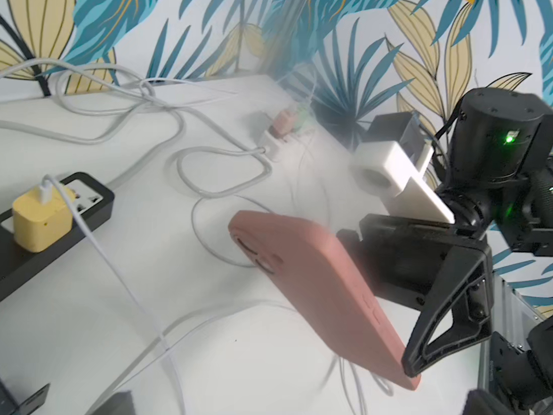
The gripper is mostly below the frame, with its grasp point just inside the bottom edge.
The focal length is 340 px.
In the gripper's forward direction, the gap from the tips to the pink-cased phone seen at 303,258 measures 2.9 in.
